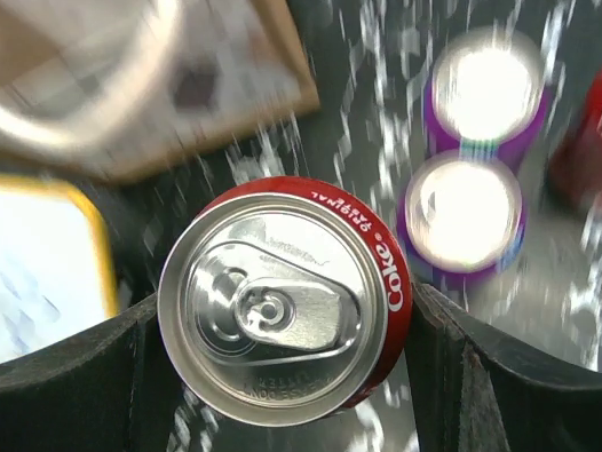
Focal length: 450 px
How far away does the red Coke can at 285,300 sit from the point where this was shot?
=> about 101 millimeters
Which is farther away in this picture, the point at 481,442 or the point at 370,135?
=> the point at 370,135
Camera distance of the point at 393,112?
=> about 362 millimeters
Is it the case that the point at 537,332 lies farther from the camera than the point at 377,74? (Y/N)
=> N
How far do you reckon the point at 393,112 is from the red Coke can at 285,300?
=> about 293 millimeters
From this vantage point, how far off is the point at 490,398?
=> about 77 millimeters
